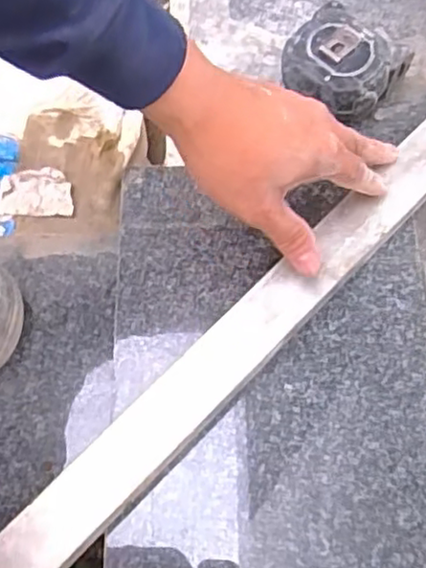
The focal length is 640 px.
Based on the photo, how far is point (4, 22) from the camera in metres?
0.29

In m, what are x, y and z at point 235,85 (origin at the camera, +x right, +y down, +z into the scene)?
(0.013, -0.106, 0.355)

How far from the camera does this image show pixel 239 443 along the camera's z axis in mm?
402

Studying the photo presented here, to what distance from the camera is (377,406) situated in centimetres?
41.2

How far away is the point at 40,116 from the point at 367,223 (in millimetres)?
1541

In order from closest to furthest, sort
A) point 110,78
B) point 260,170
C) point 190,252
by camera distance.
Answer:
1. point 110,78
2. point 260,170
3. point 190,252

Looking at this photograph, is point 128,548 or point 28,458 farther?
point 28,458

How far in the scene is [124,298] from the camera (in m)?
0.45

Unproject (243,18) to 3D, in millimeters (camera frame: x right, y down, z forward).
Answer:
(27, -232, 583)

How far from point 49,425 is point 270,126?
0.24 meters

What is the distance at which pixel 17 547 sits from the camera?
1.159 ft

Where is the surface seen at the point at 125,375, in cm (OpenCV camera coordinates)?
(-5.7, 6.1, 42.2)

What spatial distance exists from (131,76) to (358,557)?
11.67 inches

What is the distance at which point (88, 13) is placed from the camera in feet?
0.95

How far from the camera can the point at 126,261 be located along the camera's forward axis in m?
0.46

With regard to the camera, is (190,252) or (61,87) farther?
(61,87)

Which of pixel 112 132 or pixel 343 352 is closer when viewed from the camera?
pixel 343 352

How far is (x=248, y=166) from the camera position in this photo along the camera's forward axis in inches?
14.03

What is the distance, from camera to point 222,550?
1.230 feet

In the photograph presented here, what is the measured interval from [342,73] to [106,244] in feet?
0.73

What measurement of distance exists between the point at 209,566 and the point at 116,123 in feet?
5.15

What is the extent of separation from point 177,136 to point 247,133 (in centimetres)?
3.8

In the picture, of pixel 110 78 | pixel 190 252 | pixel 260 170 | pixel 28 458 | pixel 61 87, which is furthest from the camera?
pixel 61 87
